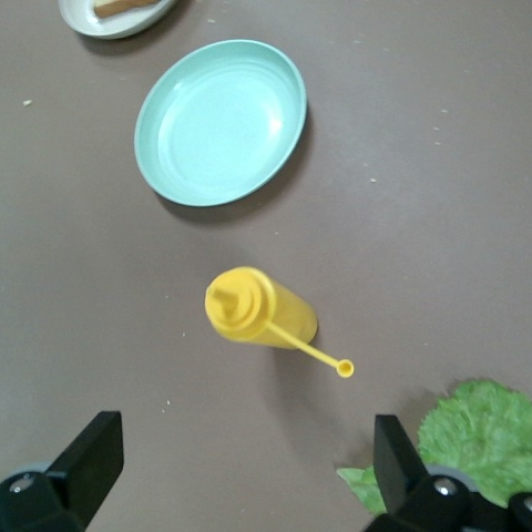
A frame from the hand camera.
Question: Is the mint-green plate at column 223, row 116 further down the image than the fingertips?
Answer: No.

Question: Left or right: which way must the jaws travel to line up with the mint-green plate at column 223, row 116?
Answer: Left.

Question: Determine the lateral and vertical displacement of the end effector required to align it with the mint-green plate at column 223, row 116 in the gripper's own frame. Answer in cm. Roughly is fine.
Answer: It's 5 centimetres left and 19 centimetres up.

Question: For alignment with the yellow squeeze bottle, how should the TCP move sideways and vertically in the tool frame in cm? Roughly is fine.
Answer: 1 centimetre to the left, then 2 centimetres up.

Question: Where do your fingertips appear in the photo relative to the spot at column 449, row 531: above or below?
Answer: The fingertips appear above the spot at column 449, row 531 in the photo.

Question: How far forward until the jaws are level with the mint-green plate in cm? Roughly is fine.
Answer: 34 centimetres.

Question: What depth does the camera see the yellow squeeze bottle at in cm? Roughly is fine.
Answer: 26 centimetres.

